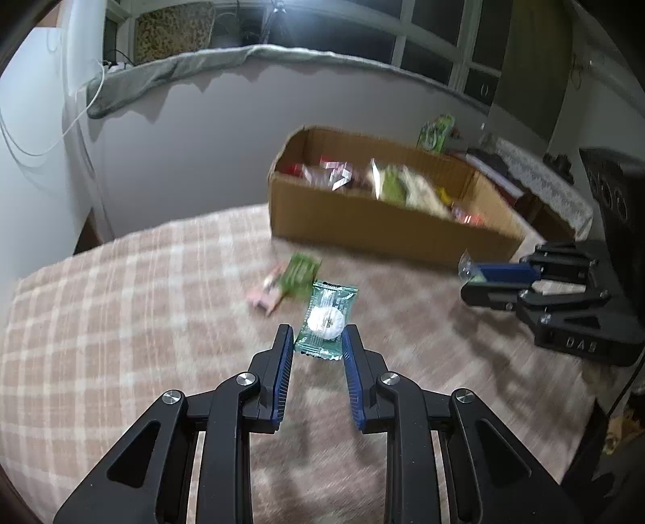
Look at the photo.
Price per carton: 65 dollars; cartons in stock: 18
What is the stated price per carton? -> The stated price per carton is 65 dollars.
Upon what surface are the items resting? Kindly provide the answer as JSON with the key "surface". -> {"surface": "pale pinkish-beige checked cloth"}
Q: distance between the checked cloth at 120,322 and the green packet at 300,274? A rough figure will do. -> 152 mm
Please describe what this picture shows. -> A black two-jawed gripper points towards a small wrapped packet, with other packets and an open container of wrapped items behind it and a second black gripper at the right.
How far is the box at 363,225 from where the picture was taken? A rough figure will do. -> 200 mm
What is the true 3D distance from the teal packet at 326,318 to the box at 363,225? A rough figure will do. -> 100 mm
